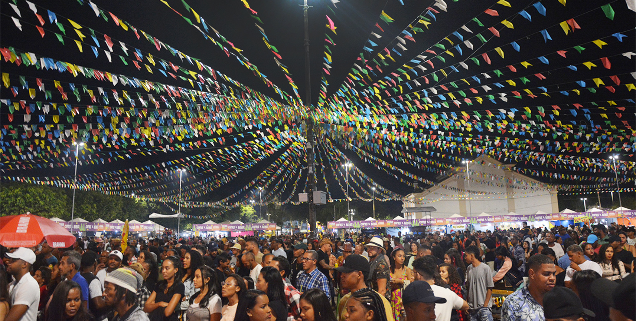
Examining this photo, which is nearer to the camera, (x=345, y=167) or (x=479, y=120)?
(x=479, y=120)

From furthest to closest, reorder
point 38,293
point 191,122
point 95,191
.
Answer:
point 95,191, point 191,122, point 38,293

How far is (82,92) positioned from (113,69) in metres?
3.99

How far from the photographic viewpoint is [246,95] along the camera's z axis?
13.1 meters

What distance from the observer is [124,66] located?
14.5 meters

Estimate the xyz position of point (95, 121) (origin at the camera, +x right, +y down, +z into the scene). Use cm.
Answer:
(-954, -168, 1639)

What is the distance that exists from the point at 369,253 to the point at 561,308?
4.28m

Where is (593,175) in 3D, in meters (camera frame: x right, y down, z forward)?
(24.15, 1.35, 33.44)

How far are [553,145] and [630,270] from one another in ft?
78.6

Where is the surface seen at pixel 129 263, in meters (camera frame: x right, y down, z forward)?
(-4.04, 2.21, 8.16)

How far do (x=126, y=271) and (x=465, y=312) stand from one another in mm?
4573

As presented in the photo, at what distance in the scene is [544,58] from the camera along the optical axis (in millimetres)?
8898

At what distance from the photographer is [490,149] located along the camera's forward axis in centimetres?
2161

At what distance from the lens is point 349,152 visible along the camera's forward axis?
40.2 meters

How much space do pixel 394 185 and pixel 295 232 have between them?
682 inches

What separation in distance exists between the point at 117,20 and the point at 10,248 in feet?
22.9

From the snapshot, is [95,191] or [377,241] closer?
[377,241]

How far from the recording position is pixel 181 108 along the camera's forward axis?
12.8m

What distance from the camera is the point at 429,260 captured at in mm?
4387

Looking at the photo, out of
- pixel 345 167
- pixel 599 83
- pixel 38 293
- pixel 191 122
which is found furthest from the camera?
pixel 345 167

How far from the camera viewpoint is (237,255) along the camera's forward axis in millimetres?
9469

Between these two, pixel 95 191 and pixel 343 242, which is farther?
pixel 95 191

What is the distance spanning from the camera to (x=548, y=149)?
1755 centimetres
